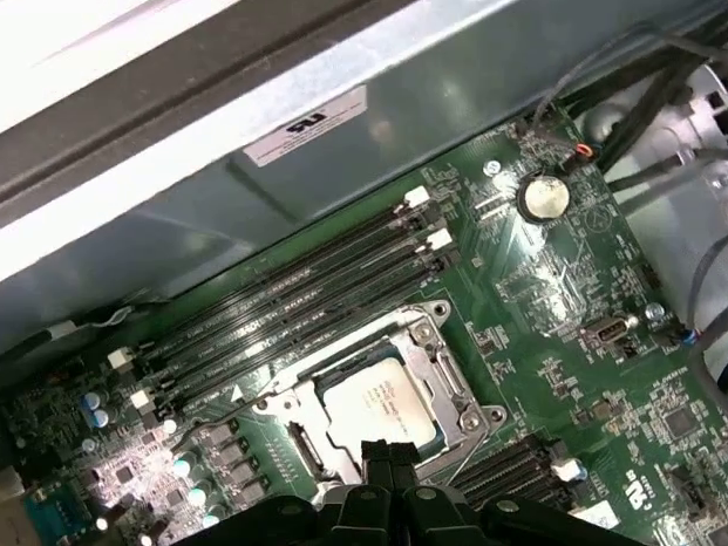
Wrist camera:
Say the depth of the spot at <375, 261>. -> roughly 21.4 centimetres
What's the camera's distance to the spot at <468, 497>? -> roughly 21.0 centimetres
The spot at <375, 261> and the spot at <346, 161>: distance? -> roughly 7.0 centimetres
The spot at <546, 103> is how far from the spot at <154, 527>? -> roughly 25.4 centimetres
For this image, is the spot at <154, 527> less than 40 centimetres away from the camera? Return a boolean. -> true
Need depth of the spot at <297, 408> from the camera. -> roughly 21.0 centimetres
What's the distance from my viewpoint to the spot at <346, 161>? -> roughly 15.2 centimetres
